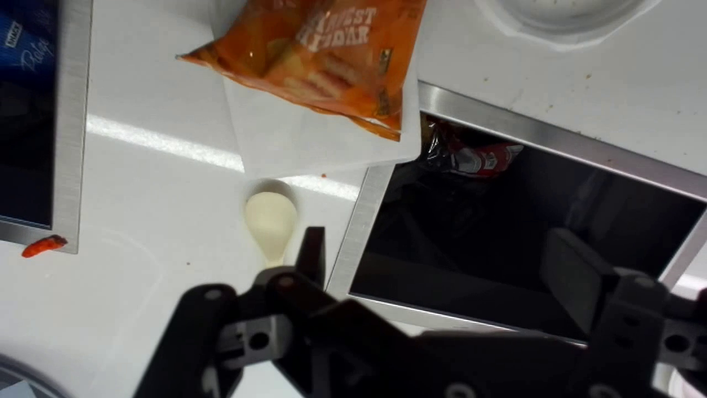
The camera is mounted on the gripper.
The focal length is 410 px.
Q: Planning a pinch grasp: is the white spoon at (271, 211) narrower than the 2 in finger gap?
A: yes
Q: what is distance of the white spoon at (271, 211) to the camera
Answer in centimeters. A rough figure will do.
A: 29 cm
